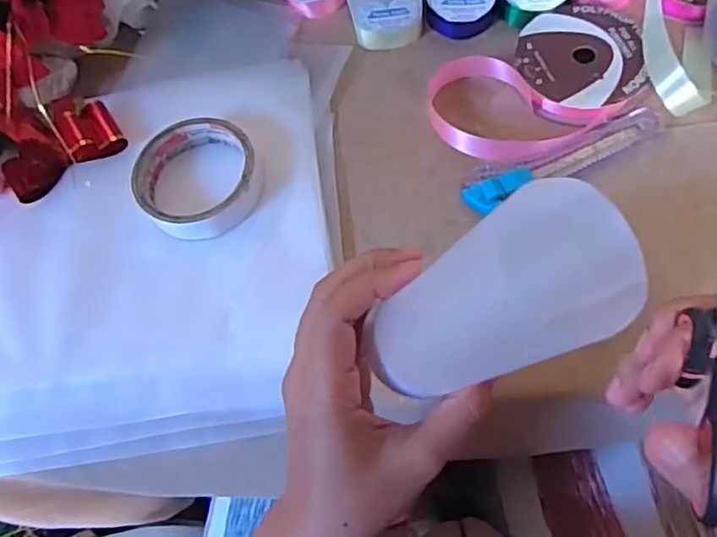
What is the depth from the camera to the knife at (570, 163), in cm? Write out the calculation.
Opposite edges: (463, 202), (657, 113)
Real span parallel to the image plane ~ 14.5 cm
Apparent span = sqrt((657 - 463)**2 + (202 - 113)**2) = 213 px
Focal length ~ 620 px
Depth = focal length * real span / apparent span = 620 * 14.5 / 213 = 42.2 cm
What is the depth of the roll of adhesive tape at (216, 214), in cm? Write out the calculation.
Opposite edges: (130, 178), (263, 178)
Real span parallel to the image plane ~ 9.3 cm
Apparent span = 263 - 130 = 133 px
Depth = focal length * real span / apparent span = 620 * 9.3 / 133 = 43.4 cm
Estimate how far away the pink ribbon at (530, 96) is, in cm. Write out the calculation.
Opposite edges: (440, 66), (611, 117)
Real span parallel to the image plane ~ 12.5 cm
Apparent span = sqrt((611 - 440)**2 + (117 - 66)**2) = 178 px
Depth = focal length * real span / apparent span = 620 * 12.5 / 178 = 43.5 cm
